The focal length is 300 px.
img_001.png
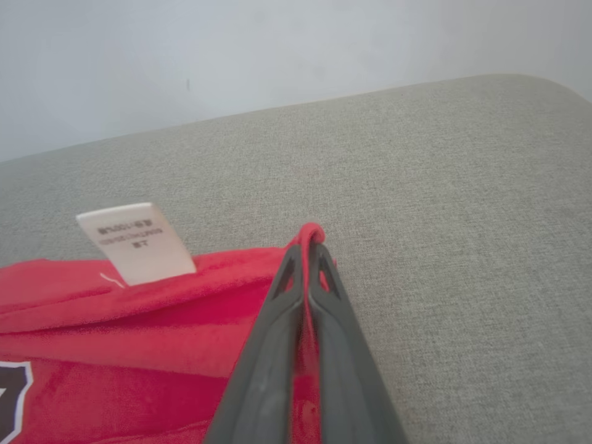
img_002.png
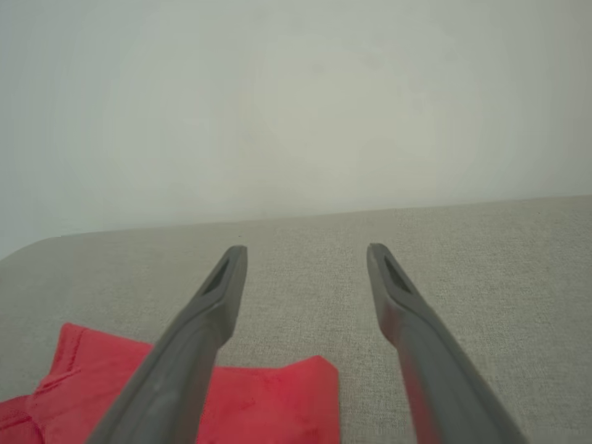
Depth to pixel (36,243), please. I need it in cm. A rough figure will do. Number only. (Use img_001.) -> 23
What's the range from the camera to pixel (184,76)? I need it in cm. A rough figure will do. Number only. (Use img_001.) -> 49
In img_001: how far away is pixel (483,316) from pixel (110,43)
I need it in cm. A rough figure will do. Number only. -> 57
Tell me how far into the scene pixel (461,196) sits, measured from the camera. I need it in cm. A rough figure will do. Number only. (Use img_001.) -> 19
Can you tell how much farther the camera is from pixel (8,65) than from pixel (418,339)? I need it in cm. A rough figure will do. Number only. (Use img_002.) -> 52
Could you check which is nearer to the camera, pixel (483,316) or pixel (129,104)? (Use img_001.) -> pixel (483,316)
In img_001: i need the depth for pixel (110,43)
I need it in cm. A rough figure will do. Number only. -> 46
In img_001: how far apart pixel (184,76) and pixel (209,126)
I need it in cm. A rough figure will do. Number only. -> 20
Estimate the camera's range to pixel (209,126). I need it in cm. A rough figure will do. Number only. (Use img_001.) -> 35
